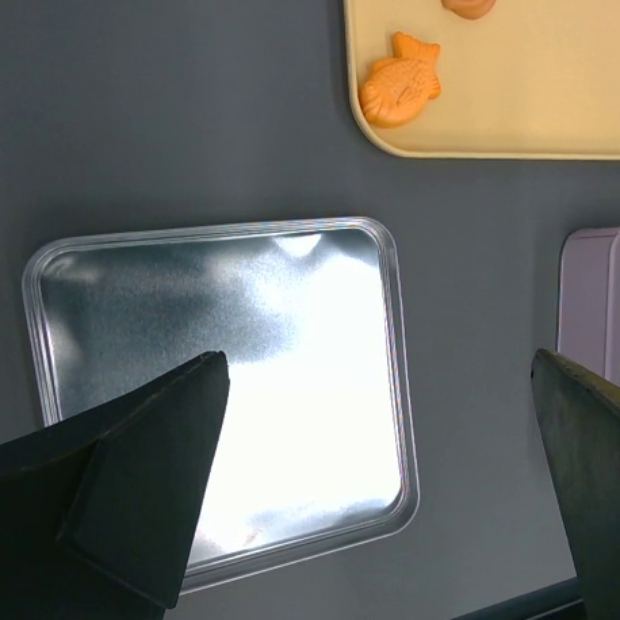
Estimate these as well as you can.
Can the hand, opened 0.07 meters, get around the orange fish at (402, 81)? Yes.
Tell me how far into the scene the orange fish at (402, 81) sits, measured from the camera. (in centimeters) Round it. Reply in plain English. The camera sees the orange fish at (402, 81) at a depth of 29 centimeters.
